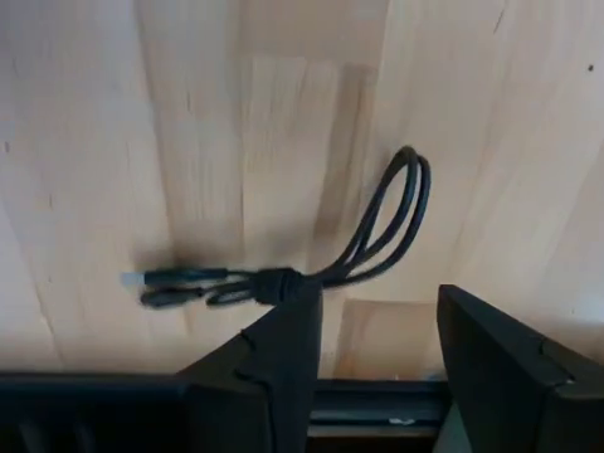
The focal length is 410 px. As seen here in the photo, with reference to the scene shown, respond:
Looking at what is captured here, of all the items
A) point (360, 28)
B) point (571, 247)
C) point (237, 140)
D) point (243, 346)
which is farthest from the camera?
point (571, 247)

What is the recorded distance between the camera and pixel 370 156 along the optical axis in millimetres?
159

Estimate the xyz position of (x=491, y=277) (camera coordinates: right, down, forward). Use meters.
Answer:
(0.091, 0.025, 0.187)

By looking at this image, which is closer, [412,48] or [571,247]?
[412,48]

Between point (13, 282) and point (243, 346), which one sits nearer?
point (243, 346)

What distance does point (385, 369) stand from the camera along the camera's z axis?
0.220 meters

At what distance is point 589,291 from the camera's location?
0.191 metres

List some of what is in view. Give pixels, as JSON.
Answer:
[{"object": "short black USB cable", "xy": [370, 233]}]

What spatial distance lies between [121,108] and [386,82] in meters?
0.096

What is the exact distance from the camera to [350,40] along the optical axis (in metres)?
0.138

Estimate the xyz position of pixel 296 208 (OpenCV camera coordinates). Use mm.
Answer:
(-2, -8, 171)

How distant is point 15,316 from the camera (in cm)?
20.3

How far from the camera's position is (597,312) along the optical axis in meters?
0.198

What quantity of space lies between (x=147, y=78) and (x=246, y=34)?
38mm

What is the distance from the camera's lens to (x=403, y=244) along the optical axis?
0.525 ft

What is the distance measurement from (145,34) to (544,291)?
203 millimetres

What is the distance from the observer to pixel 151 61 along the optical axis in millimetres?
144

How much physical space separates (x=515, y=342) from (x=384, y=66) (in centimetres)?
10.7
